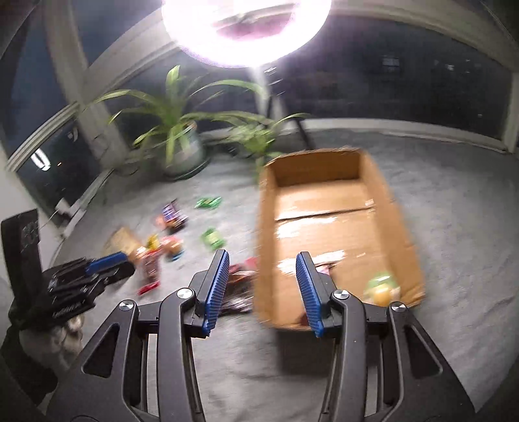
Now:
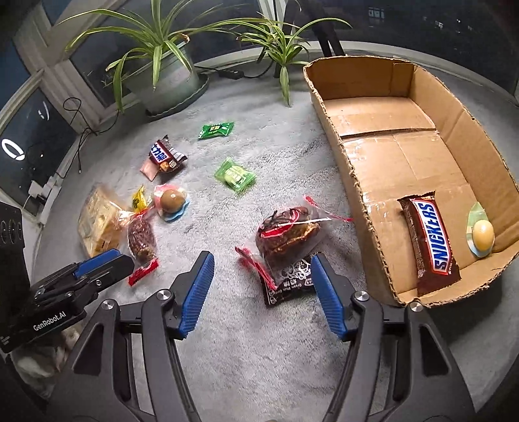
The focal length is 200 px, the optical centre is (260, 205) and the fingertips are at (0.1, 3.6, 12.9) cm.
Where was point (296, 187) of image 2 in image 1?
[246, 251]
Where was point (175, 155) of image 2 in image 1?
[179, 217]
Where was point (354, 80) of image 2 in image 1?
[307, 170]
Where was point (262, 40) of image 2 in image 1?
[246, 134]
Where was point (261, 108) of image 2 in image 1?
[242, 188]
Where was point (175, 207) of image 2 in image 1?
[174, 253]
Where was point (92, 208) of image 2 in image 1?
[118, 241]
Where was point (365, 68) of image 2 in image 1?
[316, 161]
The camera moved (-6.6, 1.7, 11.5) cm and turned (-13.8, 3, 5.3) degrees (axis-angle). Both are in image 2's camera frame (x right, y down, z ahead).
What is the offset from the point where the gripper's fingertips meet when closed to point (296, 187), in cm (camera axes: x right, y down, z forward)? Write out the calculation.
Match in image 1: (246, 251)
Lens distortion: small
Without the rotation = (246, 251) rotated by (13.8, -3, -5.3) degrees = (238, 204)
Disparity in x = 238 - 296 = -58 px
Pixels from centre = 238 - 260 = -22 px
Depth = (focal length * move right - pixels from centre * move ahead) / disparity = (200 * (-6.6) - (-22) * 11.5) / (-58) = (-1320 - (-253)) / (-58) = -1067 / (-58) = 18.4 cm
Right of the camera = (x - centre x) * depth / focal length = (296 - 260) * 18.4 / 200 = 3.3 cm
Down from the camera = (y - centre y) * depth / focal length = (187 - 205) * 18.4 / 200 = -1.7 cm
Offset = (right, down, depth) - fingertips = (3.3, -1.7, 18.4) - (0.1, 3.6, 12.9) = (3.2, -5.3, 5.5) cm
Would closing now pinch that exact spot? no
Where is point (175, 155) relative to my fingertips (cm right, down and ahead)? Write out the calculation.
Match in image 1: (179, 217)
Lens distortion: too large to triangulate
Depth ~ 23.5 cm
Right of the camera ~ -10.9 cm
Down from the camera ~ -6.5 cm
Offset = (right, down, depth) - fingertips = (-10.9, -6.5, 23.5) - (0.1, 3.6, 12.9) = (-11.0, -10.1, 10.6) cm
Would closing now pinch that exact spot? no
